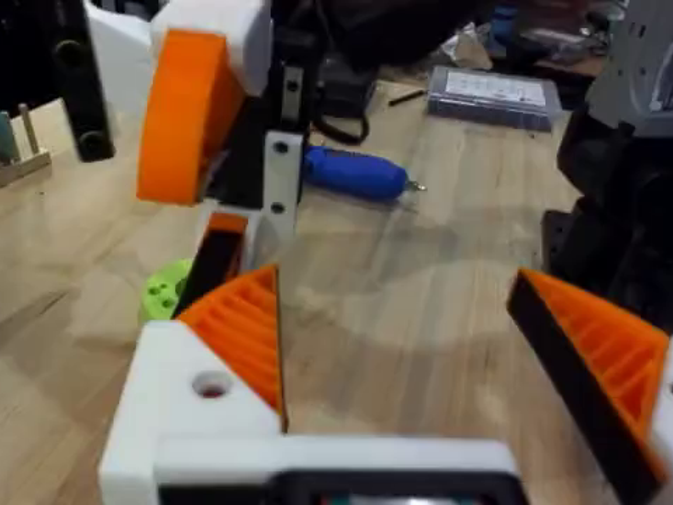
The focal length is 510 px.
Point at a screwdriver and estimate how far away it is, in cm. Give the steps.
Location: (355, 174)
Endpoints: (360, 196), (369, 155)
Apparent size = √((369 - 360)² + (196 - 155)²) = 42 px
True size ≈ 4.6 cm
Distance = focal length × true size / apparent size = 510 × 4.6 / 42 = 55.9 cm
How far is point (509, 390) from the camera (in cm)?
36.4
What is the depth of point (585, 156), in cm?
40.4
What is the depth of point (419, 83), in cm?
93.3
